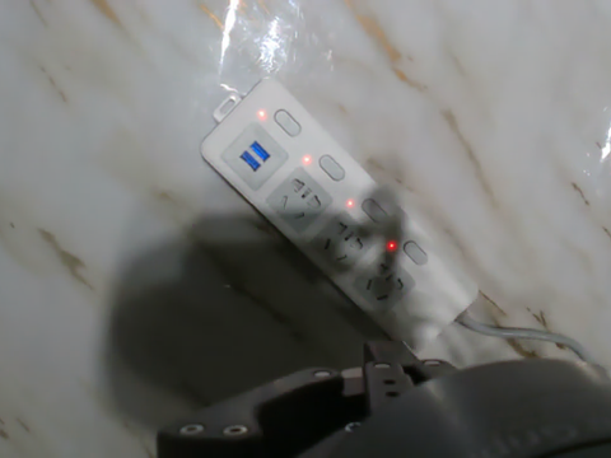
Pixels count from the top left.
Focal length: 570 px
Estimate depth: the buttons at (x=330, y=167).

15.2 inches

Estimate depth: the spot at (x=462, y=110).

16.5 inches

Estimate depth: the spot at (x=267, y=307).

16.9 inches

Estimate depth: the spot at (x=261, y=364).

17.2 inches

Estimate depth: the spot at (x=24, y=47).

14.9 inches

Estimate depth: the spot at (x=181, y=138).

15.7 inches

